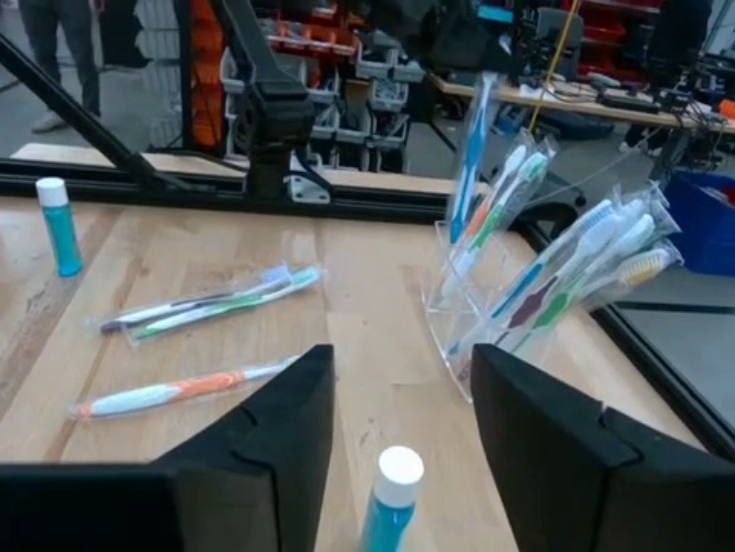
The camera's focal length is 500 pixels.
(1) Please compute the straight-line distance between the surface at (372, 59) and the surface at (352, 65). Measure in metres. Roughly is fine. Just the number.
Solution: 0.1
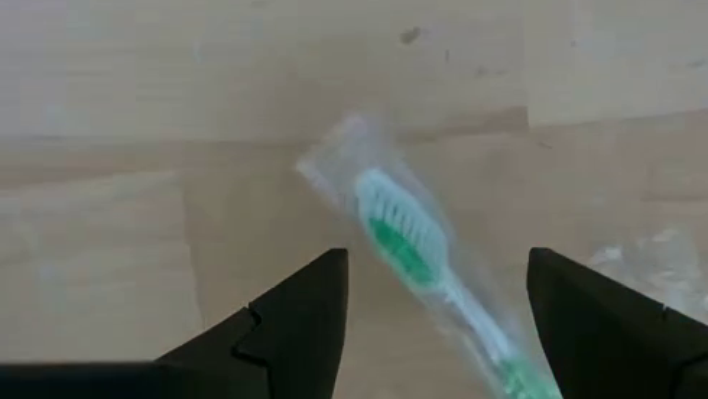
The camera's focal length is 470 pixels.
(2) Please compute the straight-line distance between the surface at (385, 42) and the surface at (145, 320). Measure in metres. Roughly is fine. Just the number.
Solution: 0.1
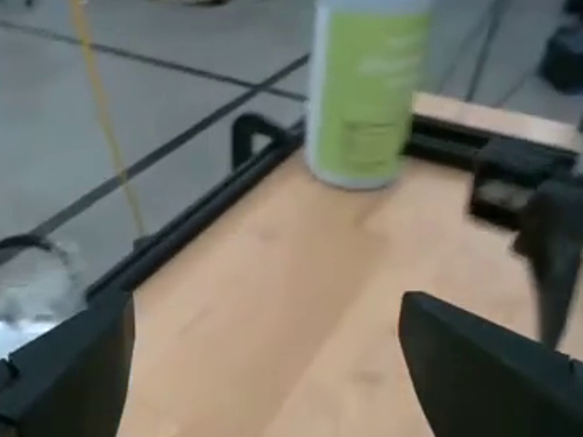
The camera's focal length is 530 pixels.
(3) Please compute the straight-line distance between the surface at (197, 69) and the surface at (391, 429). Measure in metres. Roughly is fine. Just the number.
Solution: 2.9
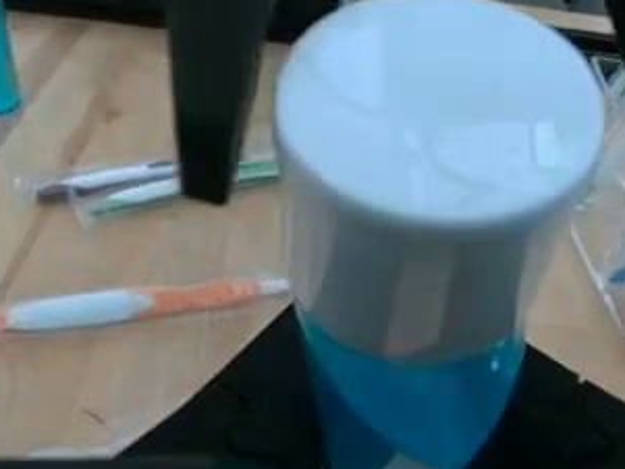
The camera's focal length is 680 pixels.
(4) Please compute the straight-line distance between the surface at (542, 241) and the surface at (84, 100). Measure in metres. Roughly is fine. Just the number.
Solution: 0.4
